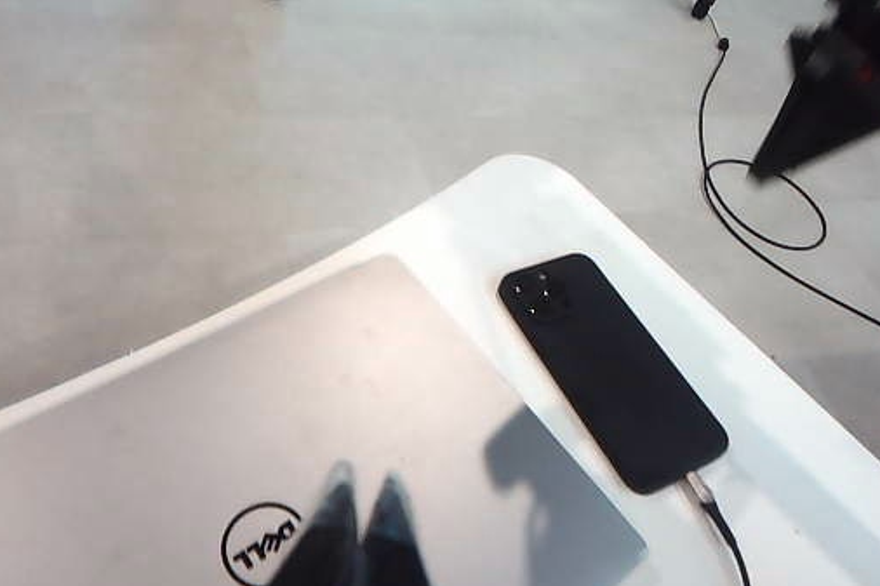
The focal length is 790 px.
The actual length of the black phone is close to 163 millimetres.
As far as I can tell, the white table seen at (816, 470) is 498 millimetres from the camera.
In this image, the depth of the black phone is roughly 494 millimetres.
